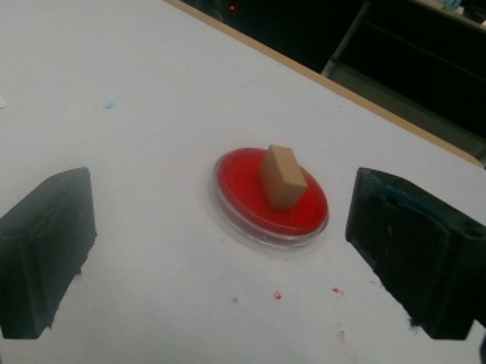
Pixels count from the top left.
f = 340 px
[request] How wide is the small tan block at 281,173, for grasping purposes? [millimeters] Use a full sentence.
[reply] The breadth of the small tan block at 281,173 is about 25mm.
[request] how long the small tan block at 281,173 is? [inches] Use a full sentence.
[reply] The longest side of the small tan block at 281,173 is approximately 1.4in.
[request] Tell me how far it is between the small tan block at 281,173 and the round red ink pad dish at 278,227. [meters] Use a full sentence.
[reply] Between the small tan block at 281,173 and the round red ink pad dish at 278,227, the distance is 0.031m.
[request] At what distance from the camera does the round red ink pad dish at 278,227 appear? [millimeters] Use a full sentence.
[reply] From where the picture was taken, the round red ink pad dish at 278,227 is about 194mm away.
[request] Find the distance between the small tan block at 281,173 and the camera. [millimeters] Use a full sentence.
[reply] Looking through the camera, the small tan block at 281,173 is about 192mm away.
